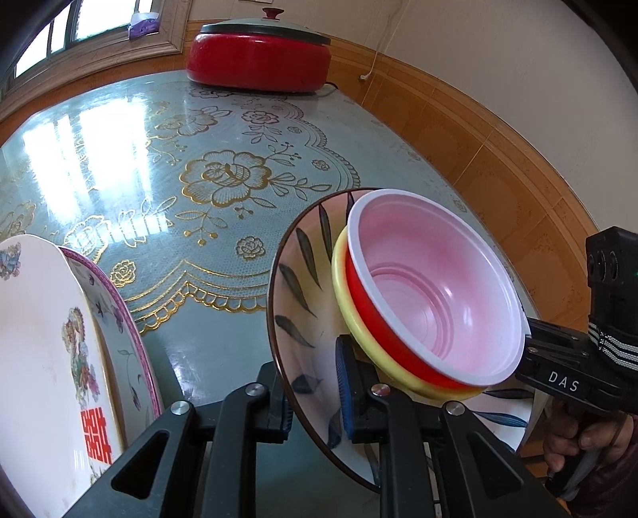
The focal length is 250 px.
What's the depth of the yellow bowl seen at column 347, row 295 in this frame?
approximately 9.7 cm

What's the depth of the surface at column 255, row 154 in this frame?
approximately 23.5 cm

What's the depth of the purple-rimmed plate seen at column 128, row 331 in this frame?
approximately 8.7 cm

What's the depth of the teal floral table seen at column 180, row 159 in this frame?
approximately 20.0 cm

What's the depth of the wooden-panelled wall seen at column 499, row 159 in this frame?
approximately 72.3 cm

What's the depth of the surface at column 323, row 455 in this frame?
approximately 10.7 cm

